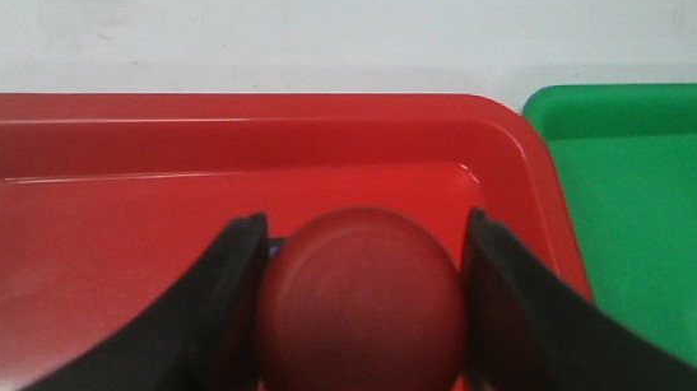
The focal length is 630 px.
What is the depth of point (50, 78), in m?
0.264
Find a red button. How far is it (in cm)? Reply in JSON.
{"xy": [363, 317], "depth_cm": 9.5}
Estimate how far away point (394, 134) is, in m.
0.274
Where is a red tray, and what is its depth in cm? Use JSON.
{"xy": [91, 198], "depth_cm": 24.7}
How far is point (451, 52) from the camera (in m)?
0.336
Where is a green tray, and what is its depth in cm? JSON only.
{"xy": [663, 164], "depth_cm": 35.1}
